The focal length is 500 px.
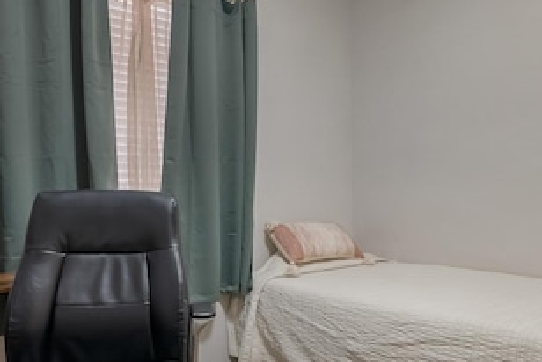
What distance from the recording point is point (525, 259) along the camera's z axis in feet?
8.31

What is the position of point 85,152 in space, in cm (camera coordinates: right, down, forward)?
(-83, -13, 241)

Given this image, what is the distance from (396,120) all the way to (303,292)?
1371 millimetres

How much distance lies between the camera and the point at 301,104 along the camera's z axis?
327 centimetres

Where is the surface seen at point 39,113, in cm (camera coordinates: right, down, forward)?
(-98, -29, 229)

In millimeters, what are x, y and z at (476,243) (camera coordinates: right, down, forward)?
(1187, 360, 2765)

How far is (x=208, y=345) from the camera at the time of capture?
2876 millimetres

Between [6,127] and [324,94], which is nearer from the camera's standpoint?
[6,127]

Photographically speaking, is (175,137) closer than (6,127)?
No

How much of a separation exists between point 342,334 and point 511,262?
42.3 inches

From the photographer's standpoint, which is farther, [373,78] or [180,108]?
[373,78]

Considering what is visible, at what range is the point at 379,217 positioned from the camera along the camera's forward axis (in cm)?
335

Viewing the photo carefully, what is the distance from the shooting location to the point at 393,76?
3247mm

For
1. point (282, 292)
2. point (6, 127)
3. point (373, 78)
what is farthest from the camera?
point (373, 78)

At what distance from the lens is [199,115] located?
272 centimetres

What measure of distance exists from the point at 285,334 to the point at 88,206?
1.24 m

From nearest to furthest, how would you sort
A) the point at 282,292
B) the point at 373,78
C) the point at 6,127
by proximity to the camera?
the point at 6,127
the point at 282,292
the point at 373,78

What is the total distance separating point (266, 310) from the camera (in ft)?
8.91

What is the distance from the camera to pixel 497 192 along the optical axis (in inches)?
105

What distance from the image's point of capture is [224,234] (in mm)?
2844

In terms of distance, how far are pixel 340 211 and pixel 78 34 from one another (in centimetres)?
193

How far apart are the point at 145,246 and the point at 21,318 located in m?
0.43

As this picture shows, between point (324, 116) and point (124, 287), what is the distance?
2.00m
